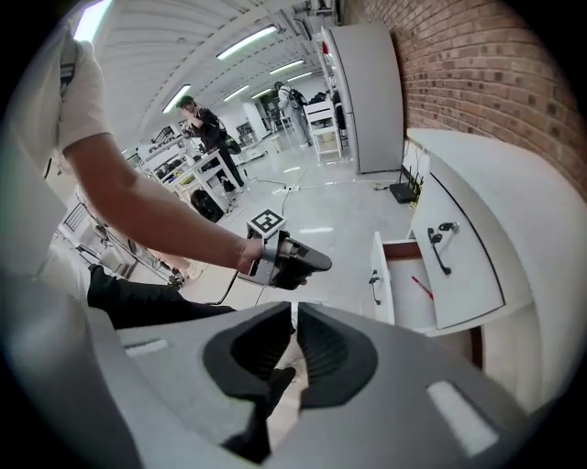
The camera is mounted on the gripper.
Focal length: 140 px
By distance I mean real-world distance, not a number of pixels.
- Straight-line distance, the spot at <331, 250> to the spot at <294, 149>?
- about 2.950 m
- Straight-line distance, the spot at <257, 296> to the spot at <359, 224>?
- about 0.927 m
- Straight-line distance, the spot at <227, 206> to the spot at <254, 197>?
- about 0.460 m
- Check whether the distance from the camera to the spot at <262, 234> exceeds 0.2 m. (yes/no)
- yes
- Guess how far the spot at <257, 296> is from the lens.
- about 0.908 m
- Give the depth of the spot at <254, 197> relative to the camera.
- about 1.919 m
